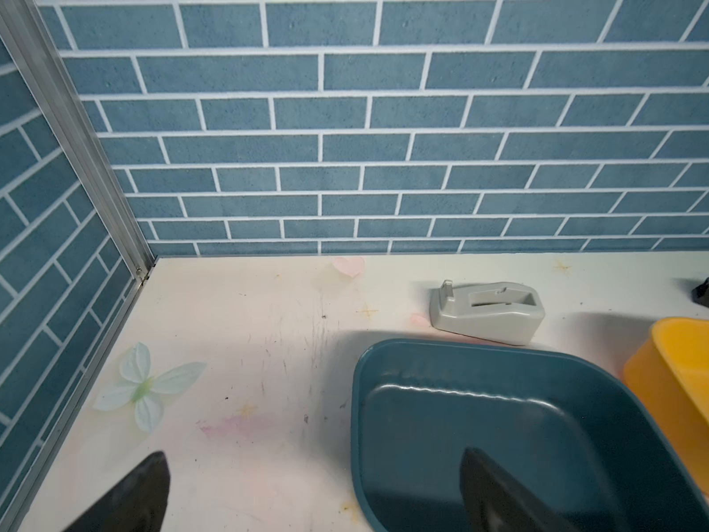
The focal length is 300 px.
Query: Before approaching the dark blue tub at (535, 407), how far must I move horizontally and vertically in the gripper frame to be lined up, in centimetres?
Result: right: 23.8 centimetres and down: 16.2 centimetres
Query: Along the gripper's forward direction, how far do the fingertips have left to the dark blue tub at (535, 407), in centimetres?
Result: approximately 16.5 centimetres
